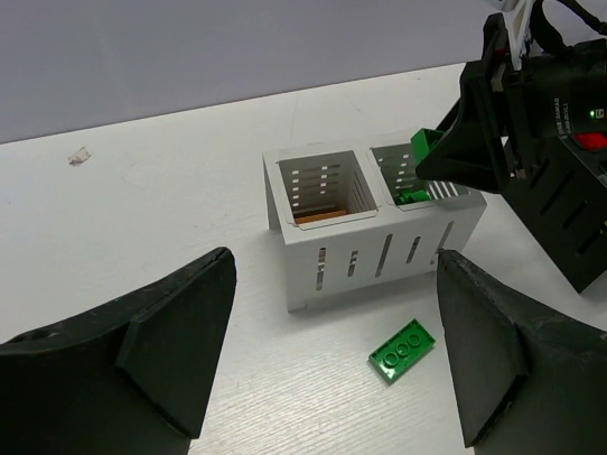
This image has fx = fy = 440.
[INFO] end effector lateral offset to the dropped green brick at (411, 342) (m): right 0.067
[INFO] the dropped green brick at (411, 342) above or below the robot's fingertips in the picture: below
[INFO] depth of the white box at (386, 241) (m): 0.401
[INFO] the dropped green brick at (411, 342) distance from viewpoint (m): 0.446
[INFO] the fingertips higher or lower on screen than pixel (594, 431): higher
